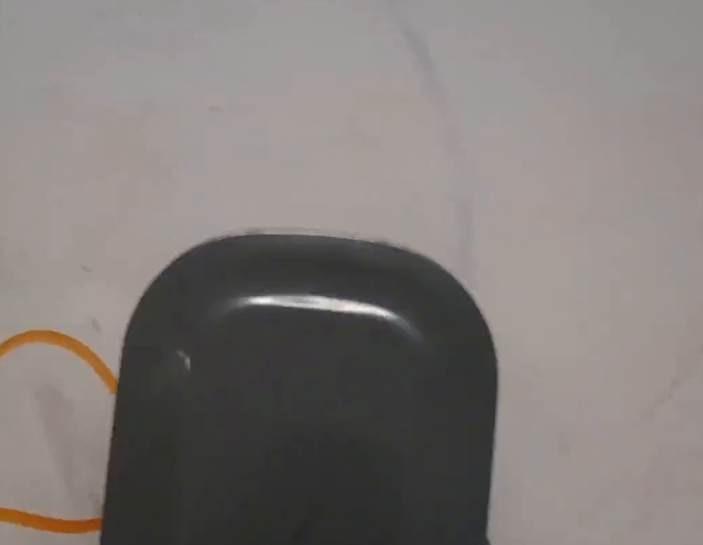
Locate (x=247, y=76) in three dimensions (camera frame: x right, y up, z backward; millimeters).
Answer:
(-21, 41, -141)

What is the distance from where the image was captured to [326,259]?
10.2 cm

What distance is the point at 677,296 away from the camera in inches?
5.53

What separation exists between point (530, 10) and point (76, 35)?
0.09 meters

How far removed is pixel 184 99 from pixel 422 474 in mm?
90

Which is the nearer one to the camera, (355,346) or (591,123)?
(355,346)

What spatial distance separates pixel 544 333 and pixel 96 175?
0.322ft

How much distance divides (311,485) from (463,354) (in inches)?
1.19

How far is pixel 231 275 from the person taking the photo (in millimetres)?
101

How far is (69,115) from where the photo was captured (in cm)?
13.9

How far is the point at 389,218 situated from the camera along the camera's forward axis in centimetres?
14.0

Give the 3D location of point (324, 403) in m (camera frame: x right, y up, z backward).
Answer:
(-0.004, -0.018, -0.096)

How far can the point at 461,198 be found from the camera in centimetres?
14.0

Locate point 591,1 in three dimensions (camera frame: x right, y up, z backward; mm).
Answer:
(50, 57, -145)

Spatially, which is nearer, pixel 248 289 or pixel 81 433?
pixel 248 289

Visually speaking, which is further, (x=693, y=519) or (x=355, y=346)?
(x=693, y=519)

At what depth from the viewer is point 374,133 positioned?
0.14 metres

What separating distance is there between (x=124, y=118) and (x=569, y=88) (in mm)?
91

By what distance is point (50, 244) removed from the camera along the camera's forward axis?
13.6cm

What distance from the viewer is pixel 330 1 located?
0.14 m

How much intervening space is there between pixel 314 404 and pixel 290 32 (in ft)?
0.27
